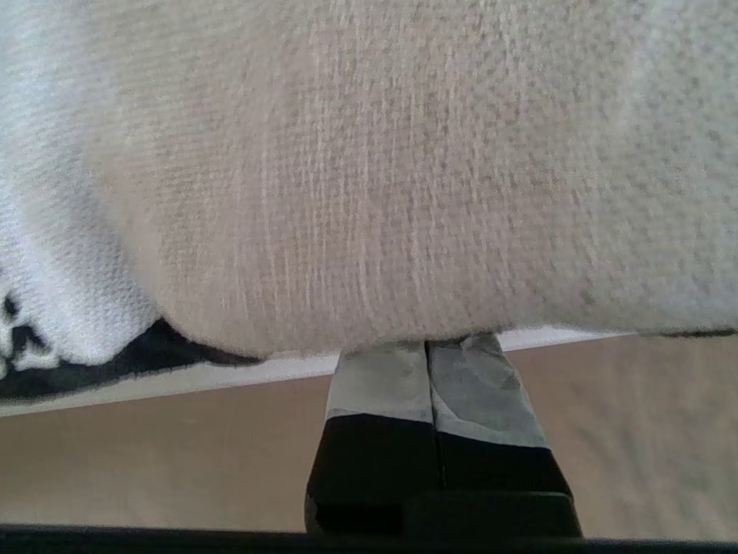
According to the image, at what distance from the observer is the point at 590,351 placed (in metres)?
0.270

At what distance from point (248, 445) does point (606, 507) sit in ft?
0.686

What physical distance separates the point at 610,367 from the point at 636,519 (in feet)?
0.260

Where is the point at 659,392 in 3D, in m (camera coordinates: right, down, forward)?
(0.153, 0.060, 0.258)

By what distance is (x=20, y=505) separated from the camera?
33.5 centimetres

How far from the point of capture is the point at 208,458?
315 mm

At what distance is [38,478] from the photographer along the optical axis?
0.334 meters

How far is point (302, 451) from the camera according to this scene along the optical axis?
1.003 ft

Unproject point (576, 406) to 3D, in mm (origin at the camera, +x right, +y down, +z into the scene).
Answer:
(113, 70, 268)

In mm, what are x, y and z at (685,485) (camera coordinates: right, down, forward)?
(163, 107, 252)

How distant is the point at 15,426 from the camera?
0.347m

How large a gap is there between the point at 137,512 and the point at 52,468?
7.1cm

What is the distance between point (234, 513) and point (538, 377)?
0.667ft

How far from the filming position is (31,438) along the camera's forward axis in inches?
13.43

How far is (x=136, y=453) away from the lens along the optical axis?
0.324 metres

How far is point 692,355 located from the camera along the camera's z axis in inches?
10.09
